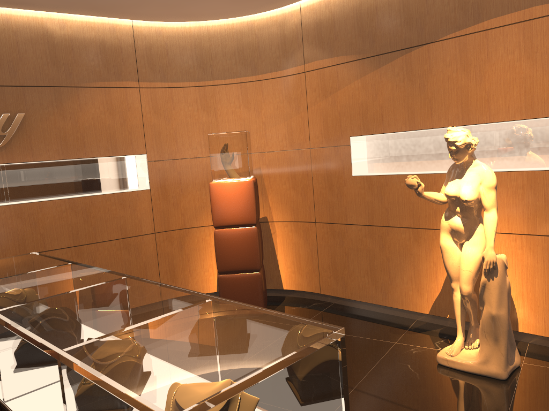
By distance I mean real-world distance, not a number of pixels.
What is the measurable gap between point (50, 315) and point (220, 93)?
14.0 feet

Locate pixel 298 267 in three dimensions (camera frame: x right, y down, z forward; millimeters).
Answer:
(281, 731, 5610)

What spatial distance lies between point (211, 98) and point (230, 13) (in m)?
0.97

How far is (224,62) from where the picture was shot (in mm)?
5576

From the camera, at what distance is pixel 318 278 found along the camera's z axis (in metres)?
5.45

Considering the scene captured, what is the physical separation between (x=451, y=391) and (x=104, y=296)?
2.55m

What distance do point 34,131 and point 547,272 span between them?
4.84 meters

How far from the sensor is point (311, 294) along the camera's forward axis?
561 cm

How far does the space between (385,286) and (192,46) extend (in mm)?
3471

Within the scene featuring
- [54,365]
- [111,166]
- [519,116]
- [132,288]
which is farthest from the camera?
[111,166]

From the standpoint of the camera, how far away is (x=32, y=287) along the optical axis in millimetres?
2178

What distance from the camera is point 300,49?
5.19 meters

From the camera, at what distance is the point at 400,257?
184 inches

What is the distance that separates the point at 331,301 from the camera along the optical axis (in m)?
5.43

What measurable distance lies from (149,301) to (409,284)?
133 inches

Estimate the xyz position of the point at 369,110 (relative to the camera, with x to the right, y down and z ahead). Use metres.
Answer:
(0.94, -0.94, 4.69)

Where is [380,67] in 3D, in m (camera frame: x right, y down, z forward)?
(1.01, -1.32, 4.55)

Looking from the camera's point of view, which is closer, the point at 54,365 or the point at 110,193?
the point at 54,365

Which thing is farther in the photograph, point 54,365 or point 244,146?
point 244,146

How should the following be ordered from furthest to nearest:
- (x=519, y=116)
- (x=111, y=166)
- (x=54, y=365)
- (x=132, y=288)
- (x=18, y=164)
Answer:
(x=111, y=166)
(x=18, y=164)
(x=519, y=116)
(x=132, y=288)
(x=54, y=365)

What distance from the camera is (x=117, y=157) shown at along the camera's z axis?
17.2 feet

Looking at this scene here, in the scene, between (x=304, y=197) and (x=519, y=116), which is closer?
(x=519, y=116)

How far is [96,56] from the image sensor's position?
5.07 metres
